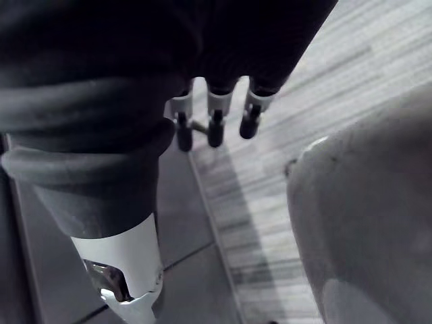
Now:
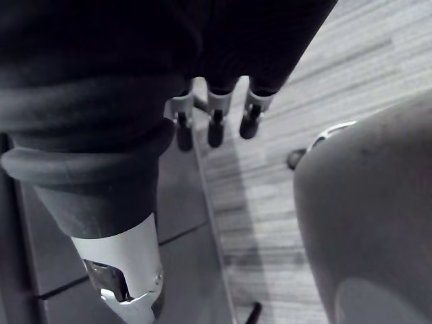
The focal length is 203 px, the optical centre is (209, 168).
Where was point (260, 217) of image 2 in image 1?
[266, 230]
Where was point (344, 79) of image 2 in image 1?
[330, 88]
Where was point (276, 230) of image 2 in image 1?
[283, 242]
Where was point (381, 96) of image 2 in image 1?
[368, 101]
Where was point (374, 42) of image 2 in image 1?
[353, 51]
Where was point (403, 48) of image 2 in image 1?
[382, 53]
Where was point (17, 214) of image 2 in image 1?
[20, 253]
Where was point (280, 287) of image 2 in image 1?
[294, 302]
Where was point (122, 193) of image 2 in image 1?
on the gripper
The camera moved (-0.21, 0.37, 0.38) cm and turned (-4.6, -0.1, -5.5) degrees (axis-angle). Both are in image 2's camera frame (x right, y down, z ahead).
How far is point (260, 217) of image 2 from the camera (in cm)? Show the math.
In image 1: (266, 230)
Lens distortion: small
Corrected for the turn = (266, 230) rotated by (4.6, 0.1, 5.5) degrees = (260, 218)
Shift in y = 218 - 217 = 1 px, too small to triangulate
Depth ≈ 62.2 cm
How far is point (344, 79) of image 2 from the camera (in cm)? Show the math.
In image 1: (330, 88)
Lens distortion: small
Corrected for the turn = (330, 88) rotated by (4.6, 0.1, 5.5) degrees = (343, 81)
Shift in y = 81 - 79 = 2 px, too small to triangulate
Depth ≈ 49.8 cm
